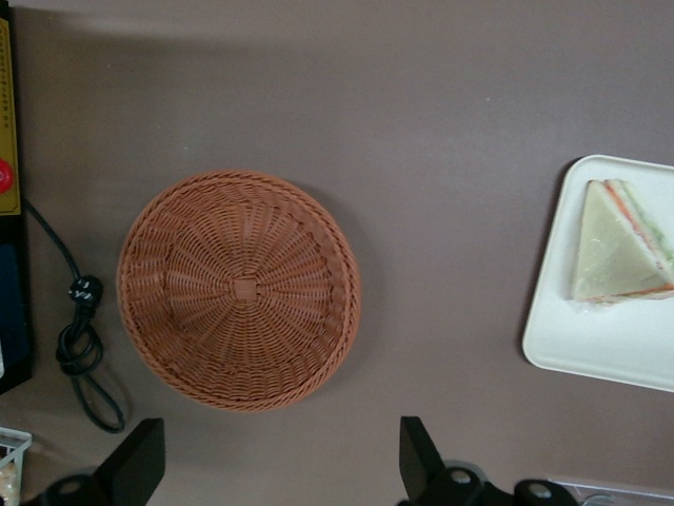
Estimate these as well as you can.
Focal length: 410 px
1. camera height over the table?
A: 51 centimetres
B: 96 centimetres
A
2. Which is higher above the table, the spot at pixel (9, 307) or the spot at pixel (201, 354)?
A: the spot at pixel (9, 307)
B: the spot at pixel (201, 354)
A
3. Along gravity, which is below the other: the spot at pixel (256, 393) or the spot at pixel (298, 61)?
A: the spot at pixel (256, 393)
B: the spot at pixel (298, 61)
B
